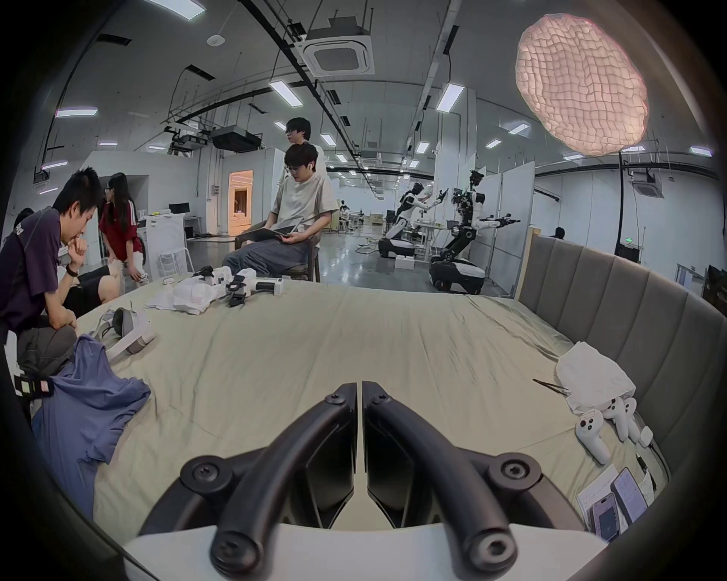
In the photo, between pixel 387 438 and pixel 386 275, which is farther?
pixel 386 275

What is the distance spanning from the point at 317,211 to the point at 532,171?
8.090 ft

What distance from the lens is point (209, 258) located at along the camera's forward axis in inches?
138.73

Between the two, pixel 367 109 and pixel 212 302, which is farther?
pixel 367 109

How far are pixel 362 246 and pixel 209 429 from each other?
189.79 inches

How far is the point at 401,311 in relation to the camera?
754mm

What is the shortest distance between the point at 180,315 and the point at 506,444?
3.074ft

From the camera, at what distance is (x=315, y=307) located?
731 mm

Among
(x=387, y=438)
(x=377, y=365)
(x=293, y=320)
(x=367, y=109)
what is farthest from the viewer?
(x=367, y=109)

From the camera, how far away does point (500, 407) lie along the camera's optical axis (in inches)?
13.34

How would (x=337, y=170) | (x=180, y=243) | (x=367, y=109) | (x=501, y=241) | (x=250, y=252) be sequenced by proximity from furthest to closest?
(x=337, y=170)
(x=367, y=109)
(x=501, y=241)
(x=180, y=243)
(x=250, y=252)

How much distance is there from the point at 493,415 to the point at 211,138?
796.0 centimetres

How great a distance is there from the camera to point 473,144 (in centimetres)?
450.3

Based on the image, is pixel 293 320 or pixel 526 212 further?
pixel 526 212

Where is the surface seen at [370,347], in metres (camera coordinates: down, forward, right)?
(0.143, 0.533, 0.016)

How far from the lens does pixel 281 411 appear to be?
12.57 inches

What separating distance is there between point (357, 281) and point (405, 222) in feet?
6.349

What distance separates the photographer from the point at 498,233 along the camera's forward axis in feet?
9.222

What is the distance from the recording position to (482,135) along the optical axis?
4873 millimetres

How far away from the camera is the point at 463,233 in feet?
7.797

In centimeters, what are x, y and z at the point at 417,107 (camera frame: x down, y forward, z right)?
(-516.3, 449.1, 152.0)

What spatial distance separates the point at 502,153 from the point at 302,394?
821.3 centimetres

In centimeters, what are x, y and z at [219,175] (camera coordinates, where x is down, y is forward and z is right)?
(-406.0, 574.1, -505.5)
